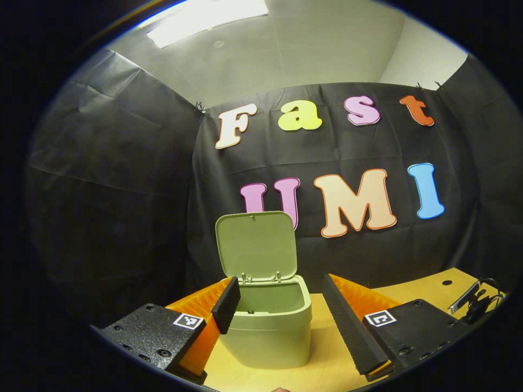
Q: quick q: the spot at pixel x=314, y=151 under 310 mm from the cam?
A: no
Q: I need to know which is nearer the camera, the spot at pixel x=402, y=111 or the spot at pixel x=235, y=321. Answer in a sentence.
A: Between the spot at pixel x=402, y=111 and the spot at pixel x=235, y=321, the one that comes first in depth is the spot at pixel x=235, y=321.
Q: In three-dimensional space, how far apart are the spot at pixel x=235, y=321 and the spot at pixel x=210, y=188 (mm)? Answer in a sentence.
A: The distance separating the spot at pixel x=235, y=321 and the spot at pixel x=210, y=188 is roughly 814 mm.
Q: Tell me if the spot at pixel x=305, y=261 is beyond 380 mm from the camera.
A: yes
